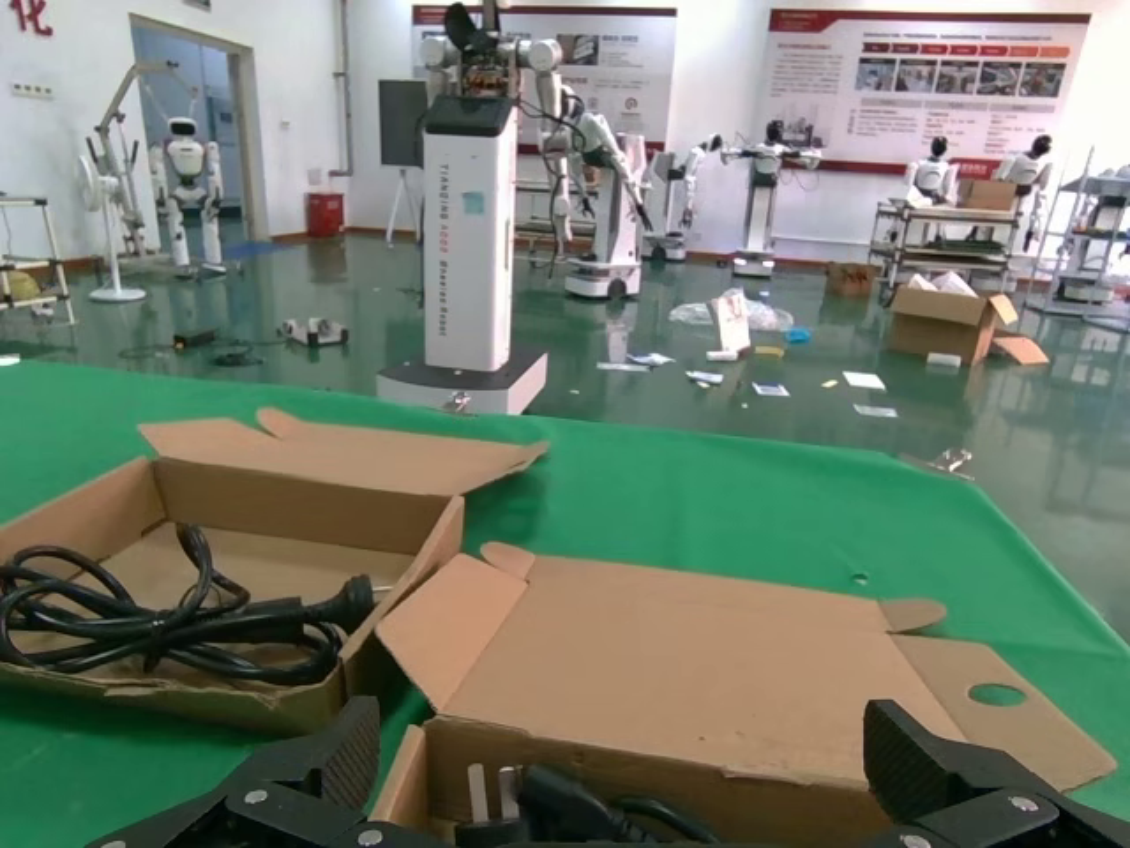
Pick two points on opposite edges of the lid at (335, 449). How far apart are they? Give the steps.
Physical span ≈ 31.4 cm
Endpoints: (140, 426), (517, 472)
Span in pixels = √((517 − 140)² + (472 − 426)²) = 380 px
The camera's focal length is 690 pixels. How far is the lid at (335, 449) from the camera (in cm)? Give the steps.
Depth = focal length × physical span / span in pixels = 690 × 31.4 / 380 = 57.0 cm
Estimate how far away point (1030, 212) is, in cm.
571.5
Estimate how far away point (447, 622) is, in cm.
36.0
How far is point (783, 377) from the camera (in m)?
3.850
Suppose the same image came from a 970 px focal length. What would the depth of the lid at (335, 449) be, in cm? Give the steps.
Depth = focal length × physical span / span in pixels = 970 × 31.4 / 380 = 80.2 cm
